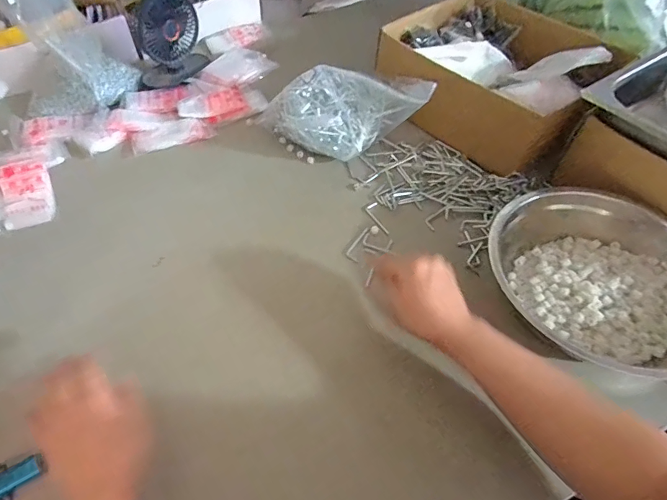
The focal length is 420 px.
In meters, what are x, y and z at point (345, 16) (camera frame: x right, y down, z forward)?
(0.028, -0.606, 1.112)

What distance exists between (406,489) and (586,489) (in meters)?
0.161

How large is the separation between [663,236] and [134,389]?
0.632 m

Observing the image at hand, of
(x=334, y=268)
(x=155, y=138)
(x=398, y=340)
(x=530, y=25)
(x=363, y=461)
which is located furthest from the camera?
(x=530, y=25)

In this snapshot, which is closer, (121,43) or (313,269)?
(313,269)

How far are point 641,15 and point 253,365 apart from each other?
77.8 centimetres

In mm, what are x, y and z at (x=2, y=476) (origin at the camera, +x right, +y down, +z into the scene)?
(-338, 232, 402)

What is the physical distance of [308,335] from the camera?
0.516 metres

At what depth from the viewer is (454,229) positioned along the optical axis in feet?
2.055

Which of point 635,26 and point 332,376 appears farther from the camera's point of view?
point 635,26

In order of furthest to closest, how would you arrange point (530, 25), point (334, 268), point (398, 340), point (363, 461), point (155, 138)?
point (530, 25), point (155, 138), point (334, 268), point (398, 340), point (363, 461)

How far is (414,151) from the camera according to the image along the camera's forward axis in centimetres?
71.9

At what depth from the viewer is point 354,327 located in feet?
1.723

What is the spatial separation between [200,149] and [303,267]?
283mm

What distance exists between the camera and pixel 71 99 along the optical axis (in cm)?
72.5

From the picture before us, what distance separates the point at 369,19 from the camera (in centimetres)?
111.0

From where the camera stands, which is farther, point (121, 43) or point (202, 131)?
point (121, 43)

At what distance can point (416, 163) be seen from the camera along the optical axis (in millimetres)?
703

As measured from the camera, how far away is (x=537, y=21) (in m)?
0.777

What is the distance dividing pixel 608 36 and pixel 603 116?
29.2cm

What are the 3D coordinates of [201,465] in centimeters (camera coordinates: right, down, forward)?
(-13.5, 22.0, 42.0)

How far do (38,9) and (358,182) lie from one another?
57.3cm

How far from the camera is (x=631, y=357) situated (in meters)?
0.491
